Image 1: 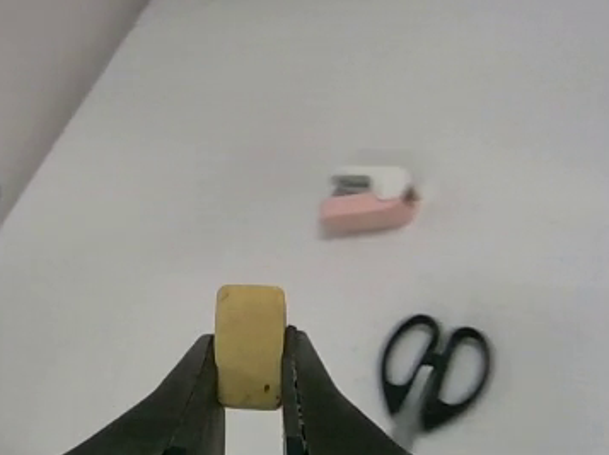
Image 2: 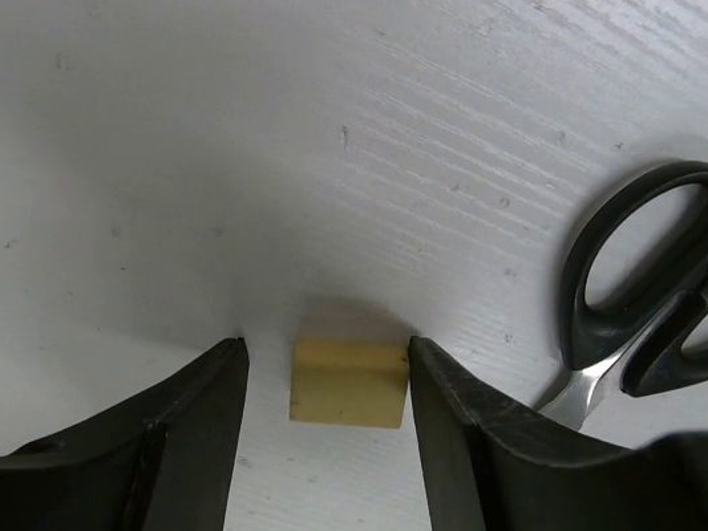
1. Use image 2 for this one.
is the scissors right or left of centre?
right
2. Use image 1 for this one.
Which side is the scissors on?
right
